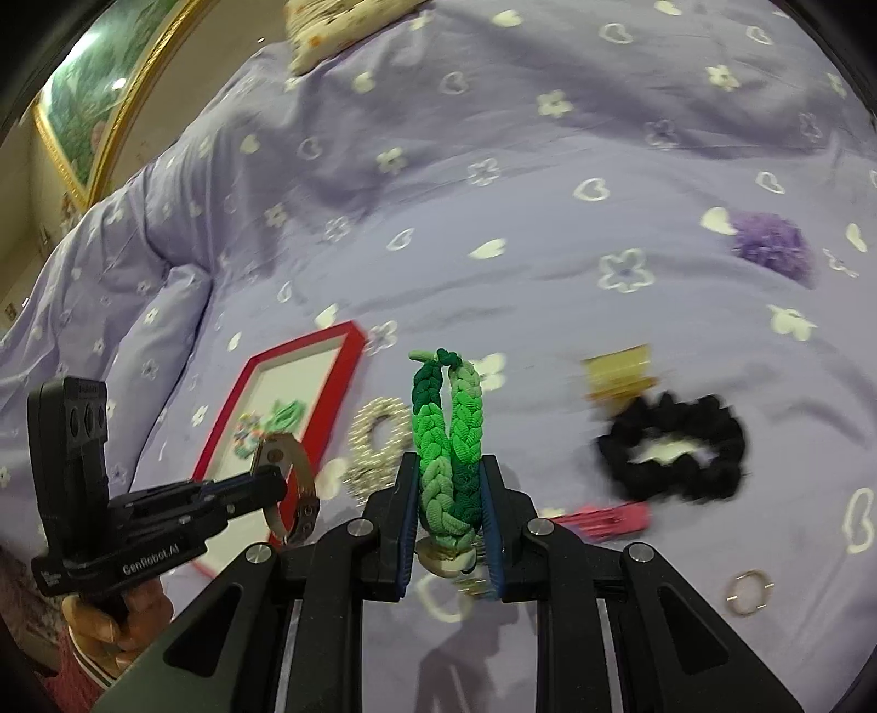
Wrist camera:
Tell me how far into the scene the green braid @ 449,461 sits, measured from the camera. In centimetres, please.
11.5 centimetres
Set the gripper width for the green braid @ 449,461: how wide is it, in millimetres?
23 millimetres
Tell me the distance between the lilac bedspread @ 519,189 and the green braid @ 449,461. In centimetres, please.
35.6 centimetres
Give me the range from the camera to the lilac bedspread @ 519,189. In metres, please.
0.351 metres
